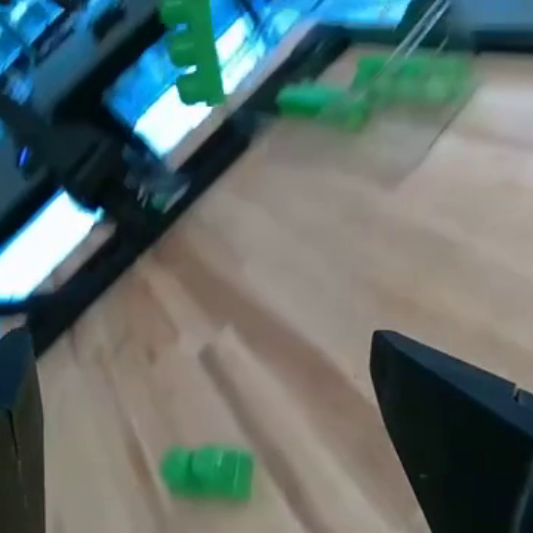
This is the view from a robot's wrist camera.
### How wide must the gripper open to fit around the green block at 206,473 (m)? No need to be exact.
The green block at 206,473 is roughly 0.04 m across.

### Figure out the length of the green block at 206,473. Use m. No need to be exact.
Measured end to end, the green block at 206,473 is approximately 0.07 m.

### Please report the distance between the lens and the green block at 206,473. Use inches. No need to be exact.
From the lens, the green block at 206,473 is about 13 in away.

